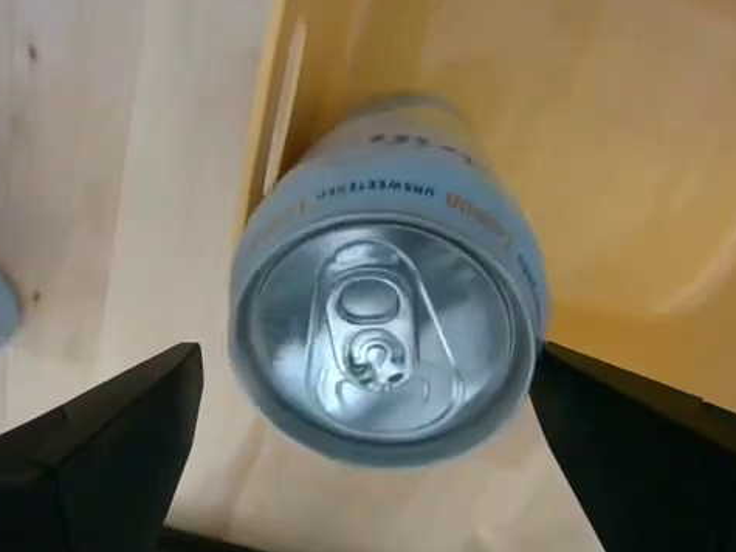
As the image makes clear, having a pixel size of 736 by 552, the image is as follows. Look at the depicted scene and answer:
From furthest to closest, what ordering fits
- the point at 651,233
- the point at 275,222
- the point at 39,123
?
the point at 651,233
the point at 39,123
the point at 275,222

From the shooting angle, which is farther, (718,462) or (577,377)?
(577,377)

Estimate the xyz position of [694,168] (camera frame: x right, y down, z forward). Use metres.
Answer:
(0.126, -0.042, 0.205)

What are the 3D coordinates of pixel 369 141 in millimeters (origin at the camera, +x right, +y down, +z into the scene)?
(0, -27, 101)

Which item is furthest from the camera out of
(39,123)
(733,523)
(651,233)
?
(651,233)

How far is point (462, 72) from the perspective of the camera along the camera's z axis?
0.610ft

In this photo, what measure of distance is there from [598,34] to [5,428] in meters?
0.347

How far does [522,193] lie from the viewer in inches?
8.15

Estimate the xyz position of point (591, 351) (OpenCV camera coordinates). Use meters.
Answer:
(0.097, 0.033, 0.228)

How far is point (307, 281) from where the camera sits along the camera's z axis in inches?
3.40

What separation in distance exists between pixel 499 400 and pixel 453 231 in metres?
0.033

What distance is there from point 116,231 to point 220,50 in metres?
0.091

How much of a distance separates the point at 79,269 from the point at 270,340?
0.176m

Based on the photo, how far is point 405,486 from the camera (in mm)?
290

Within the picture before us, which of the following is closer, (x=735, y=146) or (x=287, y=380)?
(x=287, y=380)

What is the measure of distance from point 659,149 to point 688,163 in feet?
0.045

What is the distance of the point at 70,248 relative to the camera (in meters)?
0.217

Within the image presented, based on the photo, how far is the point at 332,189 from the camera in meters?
0.086

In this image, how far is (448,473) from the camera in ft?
0.934

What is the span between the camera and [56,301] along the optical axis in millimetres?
230

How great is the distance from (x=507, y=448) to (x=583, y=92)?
0.596 ft

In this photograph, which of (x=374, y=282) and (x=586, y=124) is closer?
(x=374, y=282)

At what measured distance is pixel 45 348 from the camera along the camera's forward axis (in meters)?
0.243
